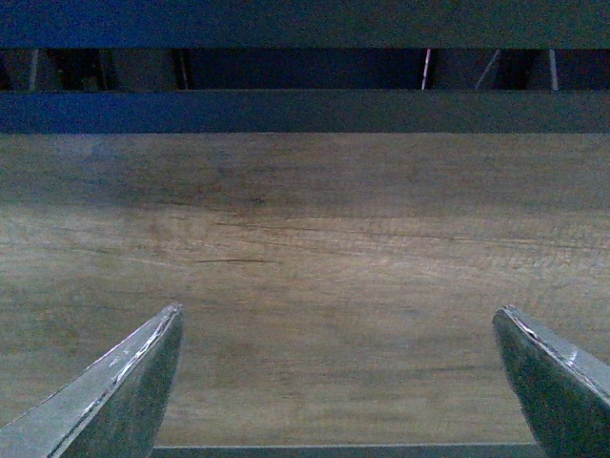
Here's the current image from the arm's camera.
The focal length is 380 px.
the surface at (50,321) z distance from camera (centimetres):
34.9
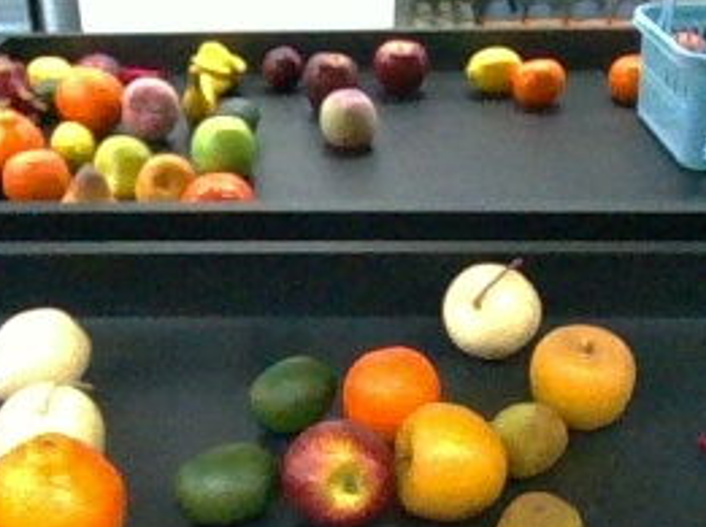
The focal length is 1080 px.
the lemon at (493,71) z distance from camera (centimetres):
170.2
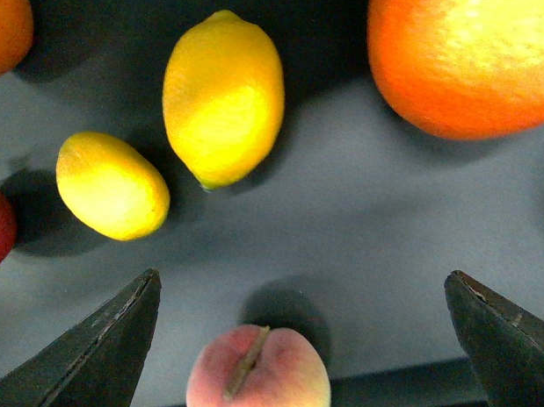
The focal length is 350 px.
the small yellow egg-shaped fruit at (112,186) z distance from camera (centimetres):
20.1
